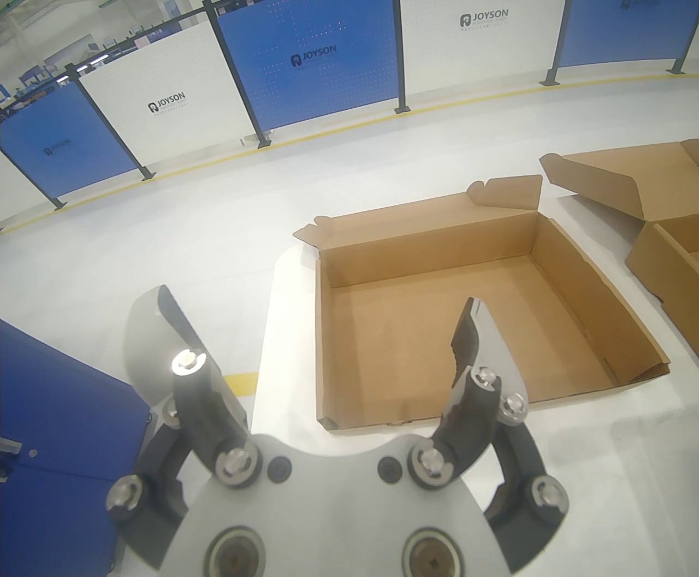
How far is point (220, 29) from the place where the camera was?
6.813 feet

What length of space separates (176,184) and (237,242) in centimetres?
154.8

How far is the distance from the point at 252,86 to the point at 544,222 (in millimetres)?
3062

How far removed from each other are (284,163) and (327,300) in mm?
2524

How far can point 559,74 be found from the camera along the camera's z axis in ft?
7.882

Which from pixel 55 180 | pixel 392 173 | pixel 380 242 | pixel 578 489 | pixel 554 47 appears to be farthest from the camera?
pixel 55 180

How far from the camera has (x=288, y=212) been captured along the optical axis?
6.408ft

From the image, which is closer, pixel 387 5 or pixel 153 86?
pixel 387 5

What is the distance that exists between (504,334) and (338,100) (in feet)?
10.016

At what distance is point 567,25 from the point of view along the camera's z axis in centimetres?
200.1

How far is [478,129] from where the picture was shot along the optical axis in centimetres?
214.7

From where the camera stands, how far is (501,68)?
2.380 m

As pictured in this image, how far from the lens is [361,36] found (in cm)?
218.1

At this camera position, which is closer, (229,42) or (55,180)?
(229,42)

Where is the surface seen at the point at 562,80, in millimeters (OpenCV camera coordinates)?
(2292, -2126, 2420)

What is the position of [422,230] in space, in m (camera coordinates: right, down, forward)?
(0.117, -0.080, 0.364)

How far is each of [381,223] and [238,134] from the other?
3.050 metres

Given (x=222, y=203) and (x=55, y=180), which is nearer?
(x=222, y=203)

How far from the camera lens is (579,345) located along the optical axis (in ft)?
0.932

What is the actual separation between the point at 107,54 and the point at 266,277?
2.750 m

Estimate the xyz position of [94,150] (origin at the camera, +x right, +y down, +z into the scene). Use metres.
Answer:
(-2.792, -1.561, 2.763)

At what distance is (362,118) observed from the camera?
9.130 feet

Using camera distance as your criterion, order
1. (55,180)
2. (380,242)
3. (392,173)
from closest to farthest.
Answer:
1. (380,242)
2. (392,173)
3. (55,180)
